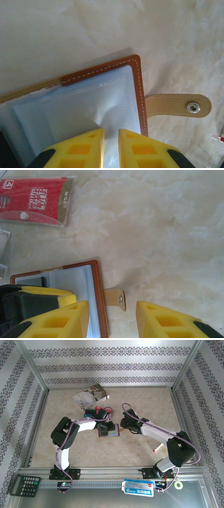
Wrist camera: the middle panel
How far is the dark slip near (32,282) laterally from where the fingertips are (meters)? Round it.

left by 0.12

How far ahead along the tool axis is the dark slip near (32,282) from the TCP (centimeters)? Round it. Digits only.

10

